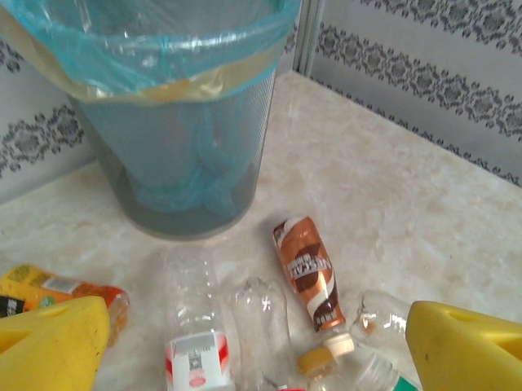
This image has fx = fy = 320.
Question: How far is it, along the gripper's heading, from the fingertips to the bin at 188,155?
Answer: That'd be 9.8 inches.

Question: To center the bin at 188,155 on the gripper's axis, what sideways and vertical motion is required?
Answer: To line the gripper up with the bin at 188,155 in its own frame, it should move 2.9 inches to the left and 1.3 inches down.

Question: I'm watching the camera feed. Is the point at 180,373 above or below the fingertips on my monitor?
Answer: The point at 180,373 appears below the fingertips in the picture.

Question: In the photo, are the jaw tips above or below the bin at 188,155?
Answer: The jaw tips appear below the bin at 188,155 in the photo.

